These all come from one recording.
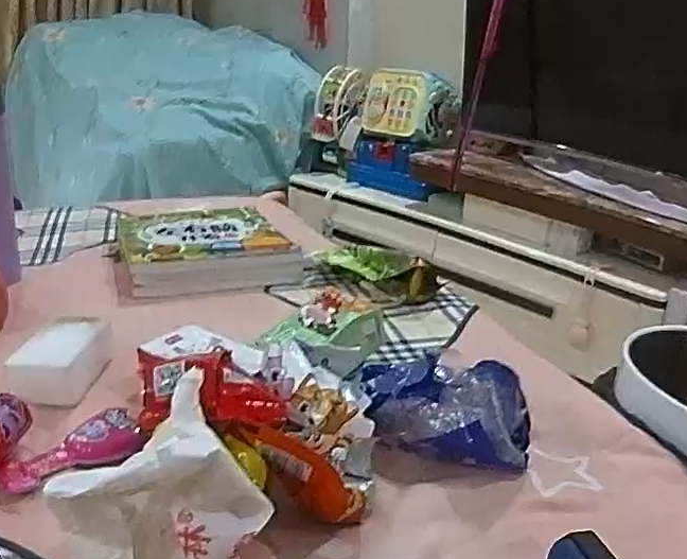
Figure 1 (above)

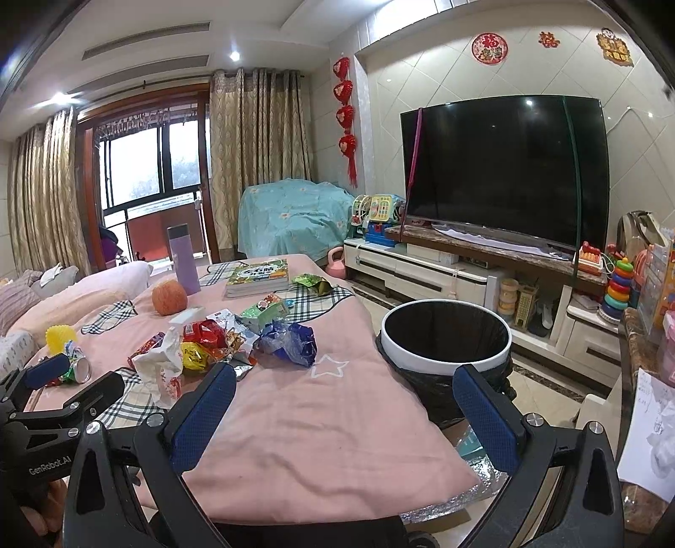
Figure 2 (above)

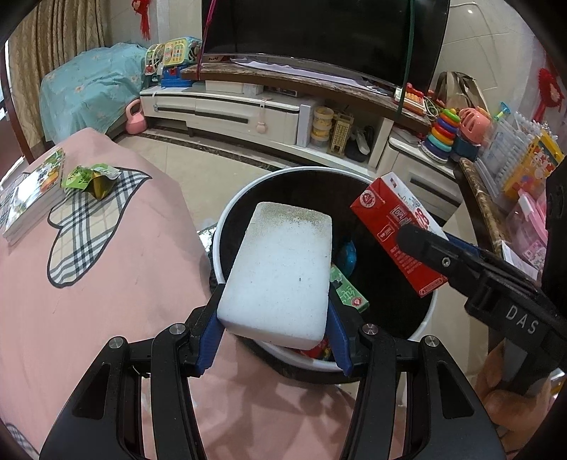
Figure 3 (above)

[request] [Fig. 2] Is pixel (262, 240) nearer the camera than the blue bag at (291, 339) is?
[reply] no
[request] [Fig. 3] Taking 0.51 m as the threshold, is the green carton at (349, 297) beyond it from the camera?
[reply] no
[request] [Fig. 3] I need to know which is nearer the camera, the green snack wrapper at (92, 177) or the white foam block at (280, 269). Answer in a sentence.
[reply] The white foam block is the nearer one.
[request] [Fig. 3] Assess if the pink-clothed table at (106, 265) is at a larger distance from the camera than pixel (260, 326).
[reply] yes
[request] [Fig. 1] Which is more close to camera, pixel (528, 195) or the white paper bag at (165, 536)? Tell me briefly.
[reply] Should be the white paper bag at (165, 536).
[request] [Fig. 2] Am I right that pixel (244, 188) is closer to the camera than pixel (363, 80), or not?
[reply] no
